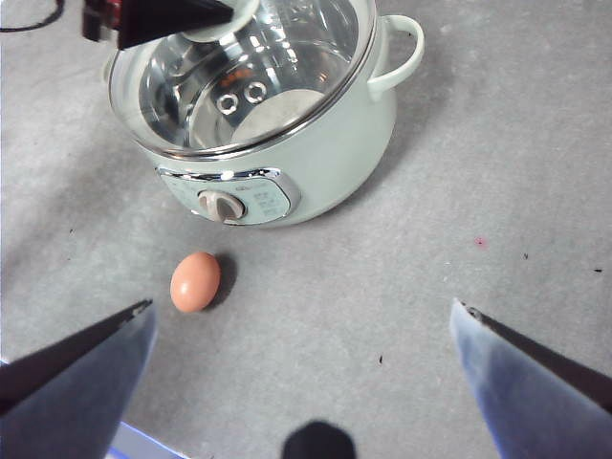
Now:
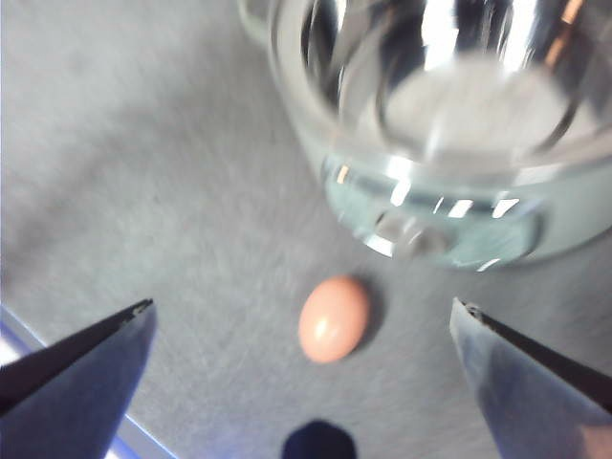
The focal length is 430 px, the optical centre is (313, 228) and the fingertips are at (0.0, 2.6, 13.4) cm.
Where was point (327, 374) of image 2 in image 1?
[198, 323]
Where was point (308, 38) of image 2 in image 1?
[149, 105]
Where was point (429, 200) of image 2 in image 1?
[214, 176]
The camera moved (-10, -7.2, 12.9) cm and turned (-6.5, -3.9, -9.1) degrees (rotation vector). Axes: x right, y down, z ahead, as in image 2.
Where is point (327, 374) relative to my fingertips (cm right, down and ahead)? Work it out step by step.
Match in image 1: (198, 323)
Lens distortion: small
Without the rotation = (198, 323) rotated by (6.5, 3.9, 9.1) degrees = (221, 256)
Parallax in y = 256 - 374 = -118 px
Pixels from centre = 256 - 228 = 28 px
Depth = (focal length * move down - pixels from centre * move ahead) / parallax = (430 * (-7.2) - 28 * 12.9) / (-118) = (-3096 - 361.2) / (-118) = -3457.2 / (-118) = 29.3 cm
Right of the camera = (x - centre x) * depth / focal length = (327 - 313) * 29.3 / 430 = 1.0 cm
Down from the camera = (y - centre y) * depth / focal length = (374 - 228) * 29.3 / 430 = 9.9 cm
Offset = (right, down, depth) - fingertips = (1.0, 9.9, 29.3) - (0.0, 2.6, 13.4) = (1.0, 7.3, 15.9) cm
Between the fingers? no
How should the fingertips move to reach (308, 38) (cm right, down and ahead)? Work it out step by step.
Match in image 1: (149, 105)
Lens distortion: small
Without the rotation = (149, 105) rotated by (6.5, 3.9, 9.1) degrees = (201, 31)
Parallax in x = 201 - 308 = -107 px
Pixels from centre = 201 - 313 = -112 px
Depth = (focal length * move right - pixels from centre * move ahead) / parallax = (430 * (-10) - (-112) * 12.9) / (-107) = (-4300 - (-1444.8)) / (-107) = -2855.2 / (-107) = 26.7 cm
Right of the camera = (x - centre x) * depth / focal length = (308 - 313) * 26.7 / 430 = -0.3 cm
Down from the camera = (y - centre y) * depth / focal length = (38 - 228) * 26.7 / 430 = -11.8 cm
Offset = (right, down, depth) - fingertips = (-0.3, -11.8, 26.7) - (0.0, 2.6, 13.4) = (-0.3, -14.4, 13.3) cm
Between the fingers? no
